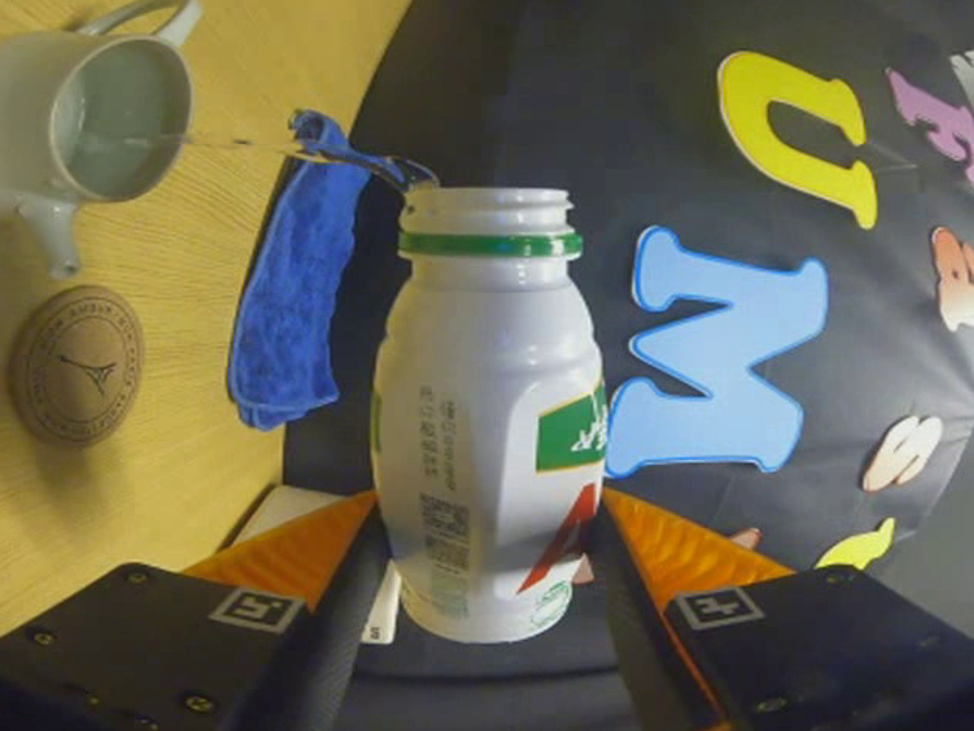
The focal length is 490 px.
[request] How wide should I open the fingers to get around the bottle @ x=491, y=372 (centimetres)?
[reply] Approximately 5.1 cm.
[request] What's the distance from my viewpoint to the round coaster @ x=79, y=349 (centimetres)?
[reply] Approximately 14.7 cm.
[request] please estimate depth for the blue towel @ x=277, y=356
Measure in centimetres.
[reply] Approximately 33.6 cm.
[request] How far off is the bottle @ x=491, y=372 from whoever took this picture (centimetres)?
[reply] Approximately 9.3 cm.
